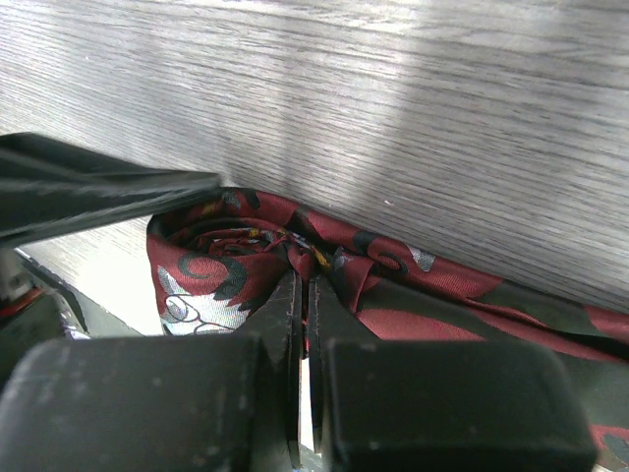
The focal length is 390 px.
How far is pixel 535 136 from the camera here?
0.300ft

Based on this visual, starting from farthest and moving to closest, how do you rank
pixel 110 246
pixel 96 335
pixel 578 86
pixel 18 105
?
pixel 96 335, pixel 110 246, pixel 18 105, pixel 578 86

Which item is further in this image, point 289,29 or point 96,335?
point 96,335

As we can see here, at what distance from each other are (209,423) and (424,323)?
98 mm

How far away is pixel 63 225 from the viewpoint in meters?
0.119

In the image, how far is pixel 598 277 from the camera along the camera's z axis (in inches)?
4.00

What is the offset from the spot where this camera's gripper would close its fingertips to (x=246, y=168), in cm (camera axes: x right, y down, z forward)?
(-2.5, -4.4, 0.3)

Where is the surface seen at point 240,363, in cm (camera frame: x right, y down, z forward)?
(-0.8, 1.4, 4.1)

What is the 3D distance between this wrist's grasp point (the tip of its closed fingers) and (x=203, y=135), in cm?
7.2

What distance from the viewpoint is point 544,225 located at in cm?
10.2

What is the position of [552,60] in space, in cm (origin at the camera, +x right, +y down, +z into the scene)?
(5.1, -3.7, 8.1)

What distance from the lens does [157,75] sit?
150 mm

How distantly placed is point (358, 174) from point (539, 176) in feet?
0.169

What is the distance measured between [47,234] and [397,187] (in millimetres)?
110

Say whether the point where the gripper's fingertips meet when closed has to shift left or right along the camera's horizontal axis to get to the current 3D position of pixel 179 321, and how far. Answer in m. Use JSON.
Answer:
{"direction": "left", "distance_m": 0.045}

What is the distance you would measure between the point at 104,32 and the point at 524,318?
185 mm

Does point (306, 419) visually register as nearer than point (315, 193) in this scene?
No

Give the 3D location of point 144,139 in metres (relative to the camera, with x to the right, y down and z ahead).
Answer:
(-0.079, -0.045, 0.177)

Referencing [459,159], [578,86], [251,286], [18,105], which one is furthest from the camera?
[18,105]

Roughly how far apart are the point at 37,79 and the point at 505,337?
24.7cm

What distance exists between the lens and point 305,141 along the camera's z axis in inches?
5.09

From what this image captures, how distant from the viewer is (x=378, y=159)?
0.118 meters

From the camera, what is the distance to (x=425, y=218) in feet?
0.396

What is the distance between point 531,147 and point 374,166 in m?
0.044

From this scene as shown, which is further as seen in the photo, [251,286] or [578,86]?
[251,286]

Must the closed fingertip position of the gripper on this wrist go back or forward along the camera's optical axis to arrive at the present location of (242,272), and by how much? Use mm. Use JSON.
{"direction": "back", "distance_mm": 21}

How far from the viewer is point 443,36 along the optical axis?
3.55 inches
